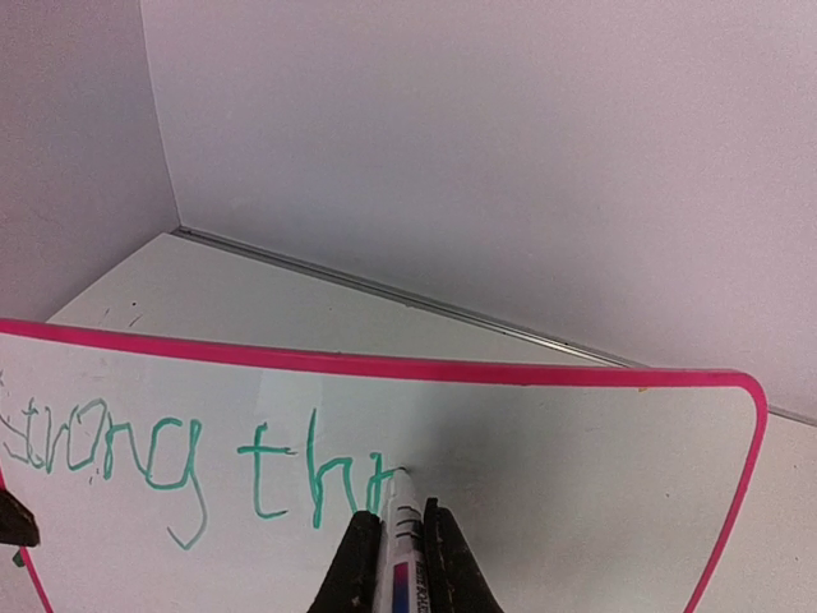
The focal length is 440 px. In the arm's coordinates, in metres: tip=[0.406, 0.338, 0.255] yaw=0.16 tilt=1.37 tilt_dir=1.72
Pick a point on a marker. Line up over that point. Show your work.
Marker: pixel (401, 593)
Spot straight below the gripper: (408, 528)
Offset right in the image ≈ -0.003 m
Offset up in the image ≈ -0.022 m
Image right, in the arm's axes = (cos(yaw), sin(yaw)) = (cos(0.16), sin(0.16)) = (0.987, 0.159)
Image up, in the arm's axes = (-sin(yaw), cos(yaw)) = (-0.159, 0.987)
Move = offset right × image right + offset up × image up = -0.003 × (0.987, 0.159) + (-0.022) × (-0.159, 0.987) = (0.001, -0.022) m
Target = tip + move = (0.406, 0.338) + (0.001, -0.022) = (0.407, 0.316) m
Distance to move = √(0.001² + (-0.022)²) = 0.022 m
Lined up already (within 0.02 m)? 0.022 ≥ 0.02, so no
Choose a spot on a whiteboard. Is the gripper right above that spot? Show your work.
Whiteboard: pixel (202, 479)
Spot straight below the gripper: (408, 528)
Offset right in the image ≈ -0.071 m
Offset up in the image ≈ 0.029 m
Image right, in the arm's axes = (cos(yaw), sin(yaw)) = (cos(0.16), sin(0.16)) = (0.987, 0.159)
Image up, in the arm's axes = (-sin(yaw), cos(yaw)) = (-0.159, 0.987)
Move = offset right × image right + offset up × image up = -0.071 × (0.987, 0.159) + 0.029 × (-0.159, 0.987) = (-0.075, 0.017) m
Target = tip + move = (0.406, 0.338) + (-0.075, 0.017) = (0.331, 0.355) m
Distance to move = √((-0.075)² + 0.017²) = 0.077 m
Lined up (within 0.02 m)? 0.077 ≥ 0.02, so no
